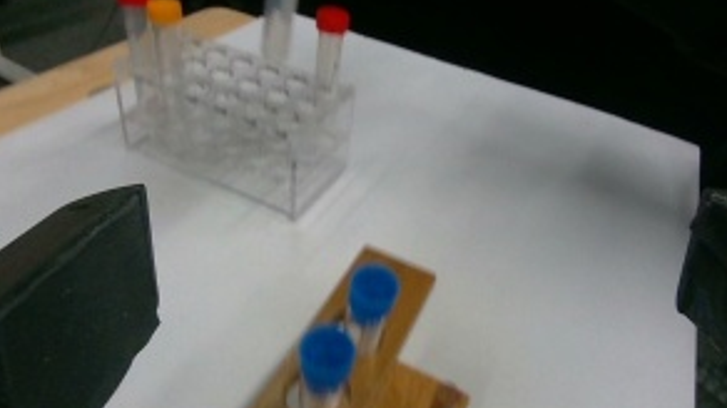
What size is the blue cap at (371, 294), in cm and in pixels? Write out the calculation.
Physical size ≈ 2.0 cm
Edge pixels: (362, 323), (381, 266)
Size in pixels = √((381 - 362)² + (323 - 266)²) = 60 px
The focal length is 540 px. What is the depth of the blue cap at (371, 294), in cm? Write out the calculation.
Depth = focal length · physical size / size in pixels = 540 · 2.0 / 60 = 18.0 cm
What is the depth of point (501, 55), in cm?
107.9
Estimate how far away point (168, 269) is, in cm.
32.9
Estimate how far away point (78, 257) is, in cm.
6.8
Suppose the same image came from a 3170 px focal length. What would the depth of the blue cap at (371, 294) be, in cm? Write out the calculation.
Depth = focal length · physical size / size in pixels = 3170 · 2.0 / 60 = 105.7 cm
